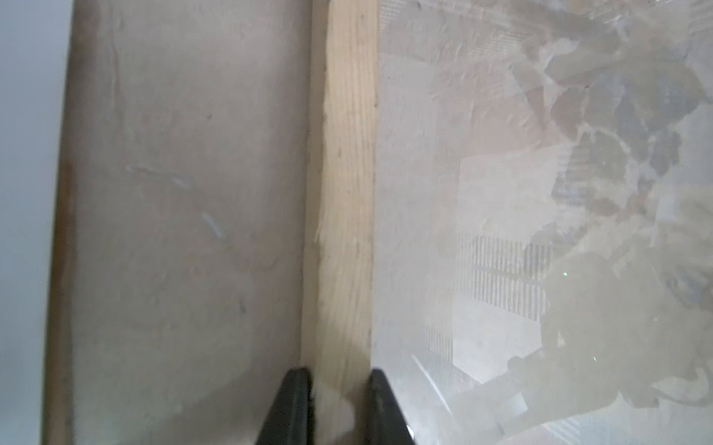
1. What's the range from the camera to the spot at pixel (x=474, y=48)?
12.0 centimetres.
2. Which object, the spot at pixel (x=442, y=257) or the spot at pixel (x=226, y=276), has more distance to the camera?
The spot at pixel (x=442, y=257).
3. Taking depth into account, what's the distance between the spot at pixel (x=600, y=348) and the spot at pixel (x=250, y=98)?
15.6 centimetres.
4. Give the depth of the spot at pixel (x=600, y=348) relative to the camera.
14.7 centimetres.
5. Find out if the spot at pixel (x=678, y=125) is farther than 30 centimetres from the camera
No.
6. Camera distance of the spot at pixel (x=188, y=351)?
9.8 centimetres.
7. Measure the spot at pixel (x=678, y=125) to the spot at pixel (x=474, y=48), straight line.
10.2 centimetres.
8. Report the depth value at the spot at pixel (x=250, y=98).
9.8 centimetres.
